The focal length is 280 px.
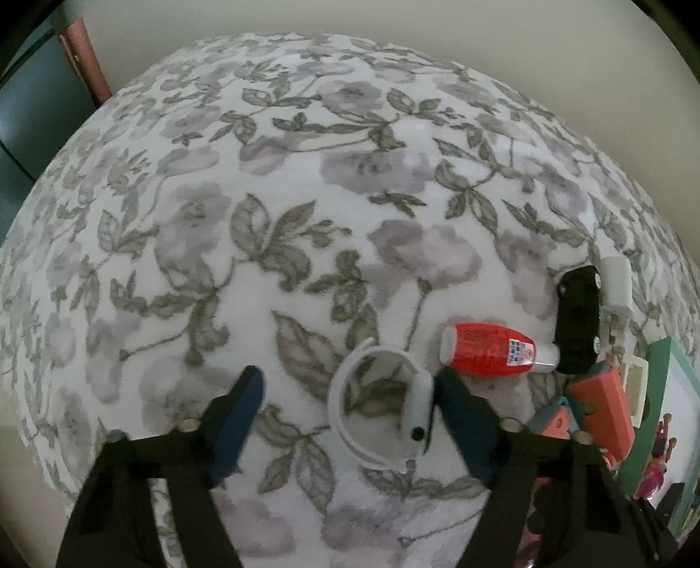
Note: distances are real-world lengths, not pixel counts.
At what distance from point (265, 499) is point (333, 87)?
33.6 cm

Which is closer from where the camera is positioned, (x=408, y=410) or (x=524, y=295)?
(x=408, y=410)

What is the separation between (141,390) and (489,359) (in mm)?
197

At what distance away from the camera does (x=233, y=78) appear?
24.8 cm

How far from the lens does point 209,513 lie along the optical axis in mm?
40

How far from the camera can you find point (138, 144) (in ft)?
0.684

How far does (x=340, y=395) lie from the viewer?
0.127 metres

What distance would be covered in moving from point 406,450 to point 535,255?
0.154 m

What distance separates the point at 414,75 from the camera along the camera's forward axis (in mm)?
246

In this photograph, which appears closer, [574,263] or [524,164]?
[574,263]

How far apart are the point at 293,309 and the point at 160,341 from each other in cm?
8.7

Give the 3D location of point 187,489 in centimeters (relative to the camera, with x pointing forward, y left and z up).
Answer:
(4.4, 4.0, -5.0)

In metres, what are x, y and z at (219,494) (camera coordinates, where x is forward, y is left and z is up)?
(0.106, 0.071, -0.114)

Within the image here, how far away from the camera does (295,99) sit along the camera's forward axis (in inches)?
8.70

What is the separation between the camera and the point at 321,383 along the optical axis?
13.2 cm

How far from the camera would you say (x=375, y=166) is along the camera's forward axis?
0.179 metres
